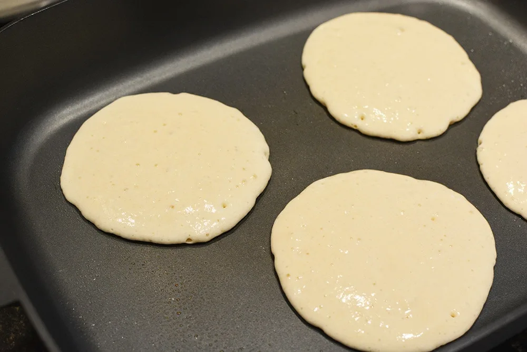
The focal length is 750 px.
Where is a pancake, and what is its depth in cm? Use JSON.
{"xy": [166, 167], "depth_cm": 37.0}
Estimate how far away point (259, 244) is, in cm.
35.8
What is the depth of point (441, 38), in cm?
43.5
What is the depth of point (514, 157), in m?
0.384
